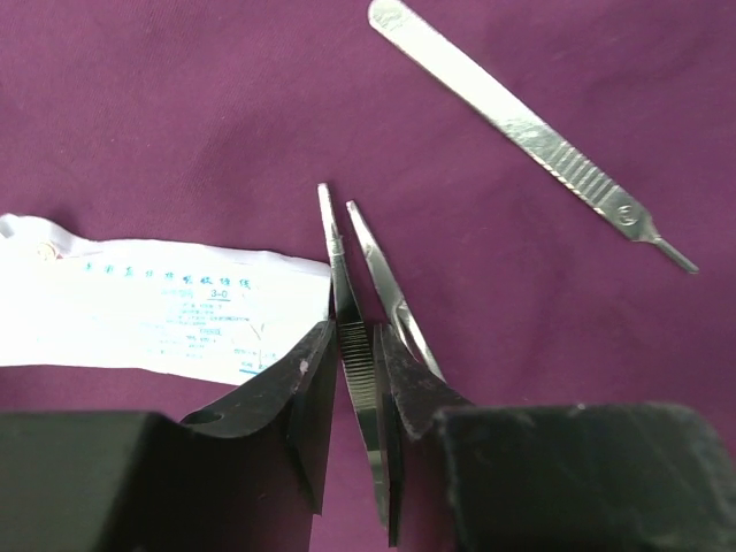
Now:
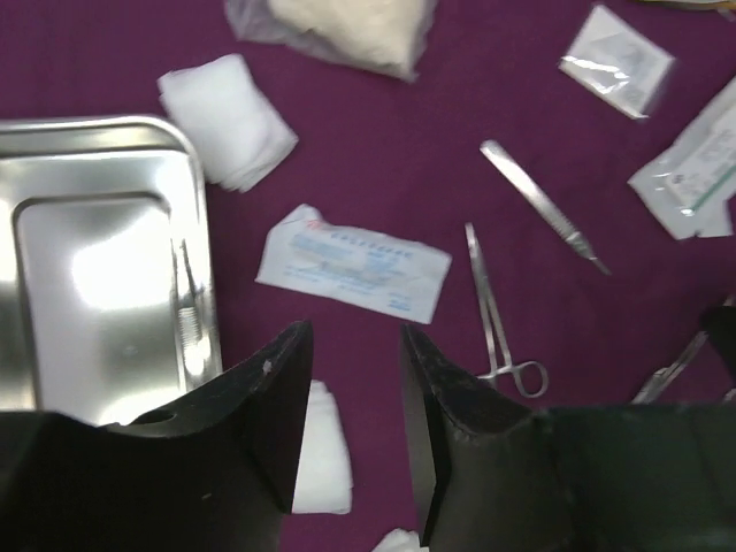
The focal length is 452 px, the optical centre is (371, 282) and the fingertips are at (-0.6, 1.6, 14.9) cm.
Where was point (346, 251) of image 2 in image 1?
[126, 292]
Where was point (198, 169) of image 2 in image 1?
out of view
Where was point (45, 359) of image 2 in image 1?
out of view
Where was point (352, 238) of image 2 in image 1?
[128, 267]
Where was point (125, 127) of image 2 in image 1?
out of view
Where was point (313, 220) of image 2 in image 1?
[42, 243]
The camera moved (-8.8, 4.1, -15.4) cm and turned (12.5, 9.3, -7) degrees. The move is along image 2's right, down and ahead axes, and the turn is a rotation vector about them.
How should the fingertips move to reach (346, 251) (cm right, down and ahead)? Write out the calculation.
Match in image 1: (126, 292)
Lens distortion: small
With the camera's turn undone = (126, 292) rotated by (-12.5, -9.3, 7) degrees = (8, 360)
Disparity in x = 8 - 346 = -338 px
Pixels from centre = 8 - 371 = -363 px
Depth = (focal length · move right - pixels from centre · move ahead) / disparity = (452 · (-8.8) - (-363) · (-15.4)) / (-338) = (-3977.6 - 5590.2) / (-338) = -9567.8 / (-338) = 28.3 cm
Right of the camera = (x - centre x) · depth / focal length = (346 - 371) · 28.3 / 452 = -1.6 cm
Down from the camera = (y - centre y) · depth / focal length = (251 - 282) · 28.3 / 452 = -1.9 cm
From the fingertips = (right, down, depth) - fingertips = (-1.6, -1.9, 28.3) - (-0.6, 1.6, 14.9) = (-1.0, -3.5, 13.4) cm
Would the fingertips close on that exact spot? no
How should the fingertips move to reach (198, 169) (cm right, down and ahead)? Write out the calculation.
Match in image 1: out of view, so can't triangulate
Estimated depth ≈ 23.6 cm
Right of the camera = (x - centre x) · depth / focal length = (198 - 371) · 23.6 / 452 = -9.0 cm
Down from the camera = (y - centre y) · depth / focal length = (169 - 282) · 23.6 / 452 = -5.9 cm
From the fingertips = (right, down, depth) - fingertips = (-9.0, -5.9, 23.6) - (-0.6, 1.6, 14.9) = (-8.4, -7.5, 8.7) cm
Would the fingertips close on that exact spot? no
